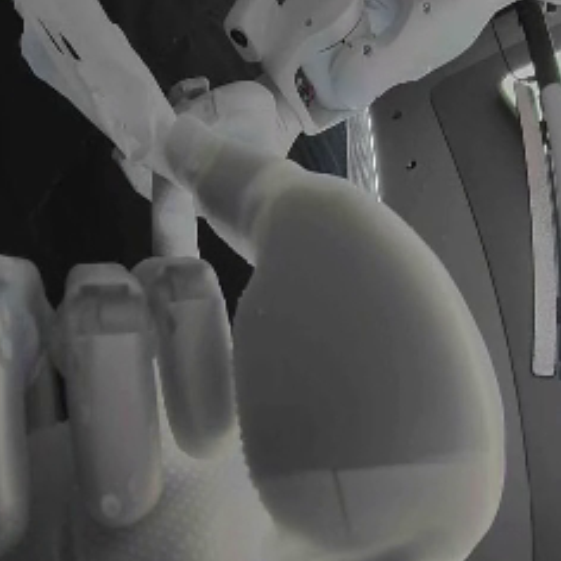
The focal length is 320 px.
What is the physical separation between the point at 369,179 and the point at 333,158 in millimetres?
296

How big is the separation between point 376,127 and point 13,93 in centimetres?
247.8

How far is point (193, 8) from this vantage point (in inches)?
36.63

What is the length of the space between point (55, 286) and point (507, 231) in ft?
5.95

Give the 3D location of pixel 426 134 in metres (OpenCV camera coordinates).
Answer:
(1.047, -0.787, 2.040)

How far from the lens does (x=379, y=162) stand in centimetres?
221.0

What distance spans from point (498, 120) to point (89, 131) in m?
2.17

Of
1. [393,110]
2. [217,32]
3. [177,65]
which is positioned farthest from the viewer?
[393,110]

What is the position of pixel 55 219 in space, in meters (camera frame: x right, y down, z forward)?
(-0.392, -0.078, 0.465)

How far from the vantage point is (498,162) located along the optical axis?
1.59m

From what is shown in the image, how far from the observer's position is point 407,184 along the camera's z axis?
196.7 cm

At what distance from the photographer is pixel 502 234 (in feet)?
4.68

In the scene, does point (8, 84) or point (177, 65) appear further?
point (177, 65)

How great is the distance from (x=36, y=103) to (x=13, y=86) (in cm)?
5.4

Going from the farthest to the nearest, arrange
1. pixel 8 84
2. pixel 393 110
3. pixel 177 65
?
pixel 393 110
pixel 177 65
pixel 8 84

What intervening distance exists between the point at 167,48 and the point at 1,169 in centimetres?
59.2

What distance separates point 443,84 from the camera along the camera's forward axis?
210.5cm

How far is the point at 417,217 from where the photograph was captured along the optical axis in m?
1.80

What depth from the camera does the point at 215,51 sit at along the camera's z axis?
1008mm

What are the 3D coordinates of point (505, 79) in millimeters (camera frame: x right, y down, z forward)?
(1503, -977, 1653)

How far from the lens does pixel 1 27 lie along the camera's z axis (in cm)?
36.3
